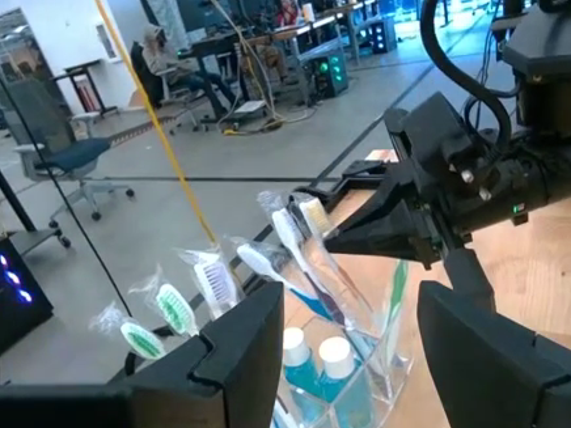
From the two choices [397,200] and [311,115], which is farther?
[311,115]

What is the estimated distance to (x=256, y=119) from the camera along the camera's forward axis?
454.3 cm

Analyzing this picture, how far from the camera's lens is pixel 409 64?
5066 mm

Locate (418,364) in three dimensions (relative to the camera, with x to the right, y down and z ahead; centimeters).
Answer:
(12.4, 14.0, 38.4)

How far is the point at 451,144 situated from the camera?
0.24 metres

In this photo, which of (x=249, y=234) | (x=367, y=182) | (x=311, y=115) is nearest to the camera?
(x=367, y=182)

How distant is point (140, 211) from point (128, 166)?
1.27 meters

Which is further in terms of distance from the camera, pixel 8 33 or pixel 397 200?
pixel 8 33

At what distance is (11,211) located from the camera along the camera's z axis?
128.19 inches

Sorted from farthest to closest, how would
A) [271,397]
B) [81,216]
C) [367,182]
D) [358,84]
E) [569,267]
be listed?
[358,84] > [81,216] > [367,182] > [569,267] > [271,397]

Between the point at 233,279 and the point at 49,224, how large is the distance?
3.39 m

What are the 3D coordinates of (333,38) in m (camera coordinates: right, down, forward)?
(0.586, -2.134, 5.156)

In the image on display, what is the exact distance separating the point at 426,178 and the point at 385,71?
5244 mm

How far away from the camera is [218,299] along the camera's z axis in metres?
0.28

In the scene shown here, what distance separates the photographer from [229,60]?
15.561ft

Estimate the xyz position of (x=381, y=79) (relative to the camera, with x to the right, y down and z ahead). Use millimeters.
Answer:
(1129, -1575, 4917)

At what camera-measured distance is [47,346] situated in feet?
6.64

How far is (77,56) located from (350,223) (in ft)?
20.58

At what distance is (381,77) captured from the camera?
4.97 metres

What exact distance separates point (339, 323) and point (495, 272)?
22.5 centimetres

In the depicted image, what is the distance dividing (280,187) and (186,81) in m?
2.58

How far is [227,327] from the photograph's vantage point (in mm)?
78

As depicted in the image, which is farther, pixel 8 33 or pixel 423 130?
pixel 8 33
